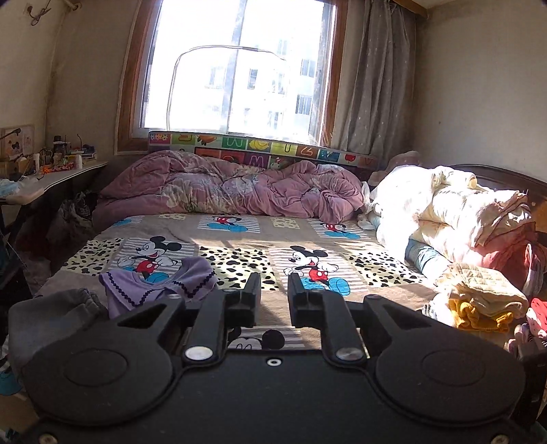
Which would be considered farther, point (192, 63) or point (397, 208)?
point (192, 63)

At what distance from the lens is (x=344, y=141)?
1832 mm

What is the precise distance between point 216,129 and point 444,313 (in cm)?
168.9

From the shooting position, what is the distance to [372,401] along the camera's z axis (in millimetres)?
43

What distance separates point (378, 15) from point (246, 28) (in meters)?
1.113

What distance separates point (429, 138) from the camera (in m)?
1.683

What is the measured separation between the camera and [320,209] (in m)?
1.539

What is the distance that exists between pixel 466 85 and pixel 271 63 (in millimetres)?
1440

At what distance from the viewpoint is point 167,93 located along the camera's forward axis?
60.30 inches

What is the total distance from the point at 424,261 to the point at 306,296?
1.069 metres

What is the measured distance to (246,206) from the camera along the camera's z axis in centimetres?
145.2

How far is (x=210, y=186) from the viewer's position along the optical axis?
4.728 ft

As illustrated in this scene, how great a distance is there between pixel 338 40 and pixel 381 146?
3.013 feet

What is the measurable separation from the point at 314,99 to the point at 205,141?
0.859m

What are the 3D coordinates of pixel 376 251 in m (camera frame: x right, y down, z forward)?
(0.494, 0.152, 1.180)

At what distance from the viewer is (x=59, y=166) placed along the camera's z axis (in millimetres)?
1155

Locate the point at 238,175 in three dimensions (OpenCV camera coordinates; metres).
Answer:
(-0.235, -0.286, 1.612)

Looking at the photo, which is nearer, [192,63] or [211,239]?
[211,239]

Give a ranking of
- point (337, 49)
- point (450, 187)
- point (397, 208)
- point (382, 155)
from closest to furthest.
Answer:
point (450, 187)
point (397, 208)
point (337, 49)
point (382, 155)

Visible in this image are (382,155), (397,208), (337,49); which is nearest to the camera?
(397,208)

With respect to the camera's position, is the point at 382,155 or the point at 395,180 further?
the point at 382,155

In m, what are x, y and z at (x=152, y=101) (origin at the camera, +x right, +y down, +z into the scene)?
(-0.872, -0.844, 1.529)

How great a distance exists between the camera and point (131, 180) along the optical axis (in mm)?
1380
